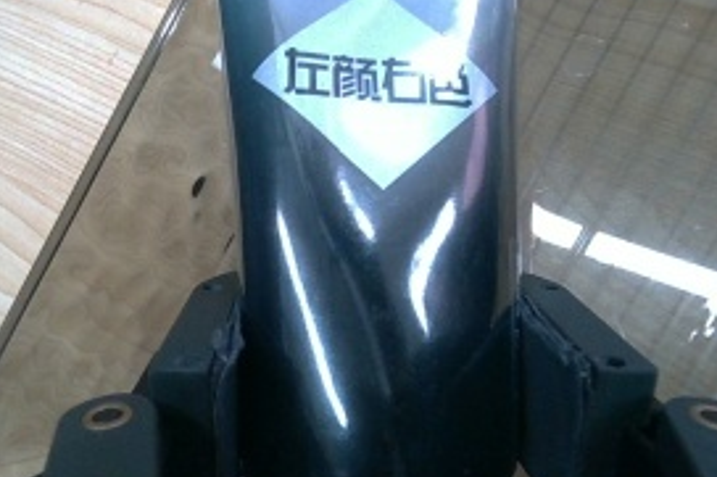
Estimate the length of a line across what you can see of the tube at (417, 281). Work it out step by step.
True size ≈ 3.7 cm
Opposite edges: (246, 281), (512, 281)
Apparent size = 512 - 246 = 266 px
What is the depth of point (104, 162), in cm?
14.3
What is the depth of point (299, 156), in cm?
7.5
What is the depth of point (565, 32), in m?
0.173
